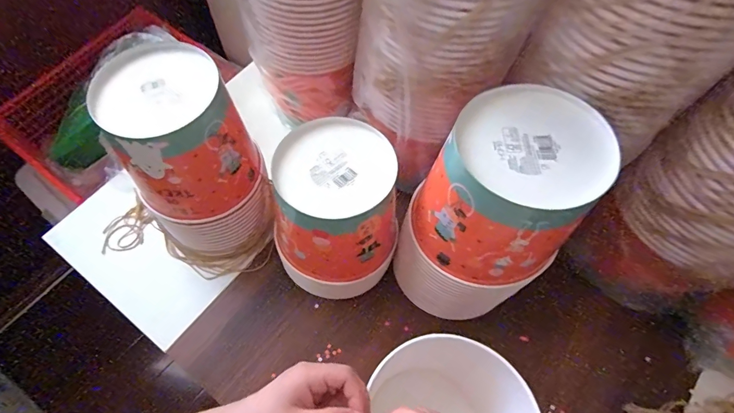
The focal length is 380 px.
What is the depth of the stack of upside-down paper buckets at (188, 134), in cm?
47.3
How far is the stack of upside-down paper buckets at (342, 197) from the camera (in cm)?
46.9
